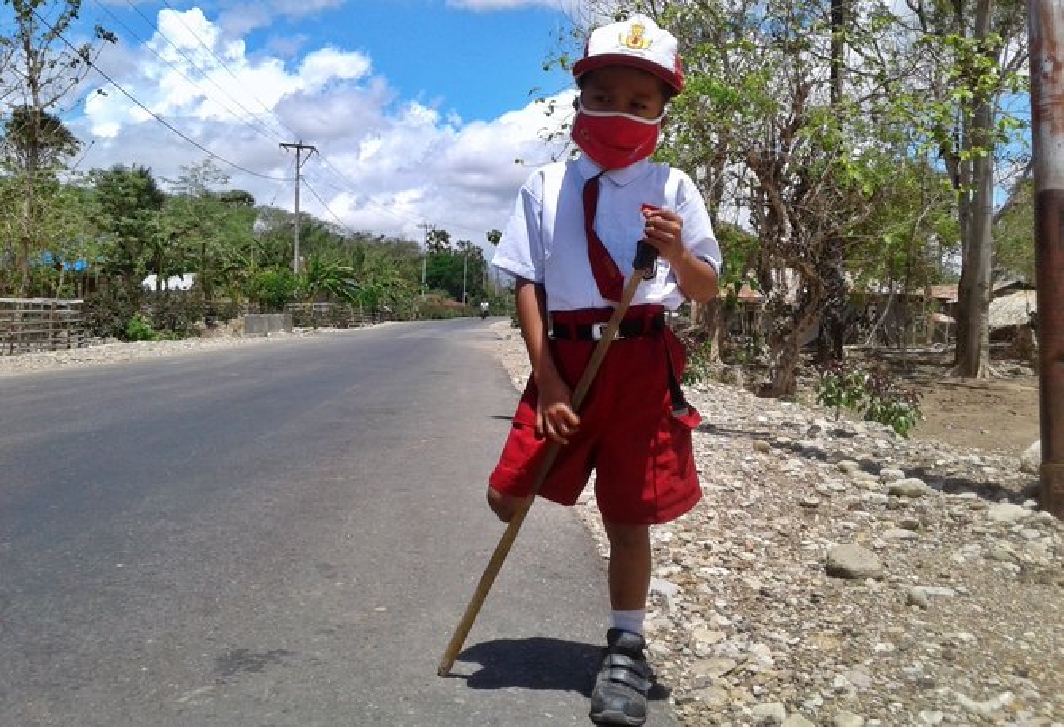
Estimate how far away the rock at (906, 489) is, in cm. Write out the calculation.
Endpoints: (887, 488), (929, 488)
Actual size ≈ 23.7 cm
Size in pixels = 929 − 887 = 42 px
Focal length ≈ 1040 px
Distance from the camera = focal length × actual size / size in pixels = 1040 × 23.7 / 42 = 586.9 cm
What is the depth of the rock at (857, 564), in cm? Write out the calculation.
Endpoints: (824, 564), (882, 564)
Actual size ≈ 24.1 cm
Size in pixels = 882 − 824 = 58 px
Distance from the camera = focal length × actual size / size in pixels = 1040 × 24.1 / 58 = 432.1 cm
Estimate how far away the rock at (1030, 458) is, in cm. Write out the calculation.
Endpoints: (1037, 439), (1036, 474)
Actual size ≈ 23.2 cm
Size in pixels = √((1037 − 1036)² + (474 − 439)²) = 35 px
Distance from the camera = focal length × actual size / size in pixels = 1040 × 23.2 / 35 = 689.4 cm
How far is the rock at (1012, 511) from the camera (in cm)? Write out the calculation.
Endpoints: (986, 512), (1032, 512)
Actual size ≈ 22.9 cm
Size in pixels = 1032 − 986 = 46 px
Distance from the camera = focal length × actual size / size in pixels = 1040 × 22.9 / 46 = 517.7 cm
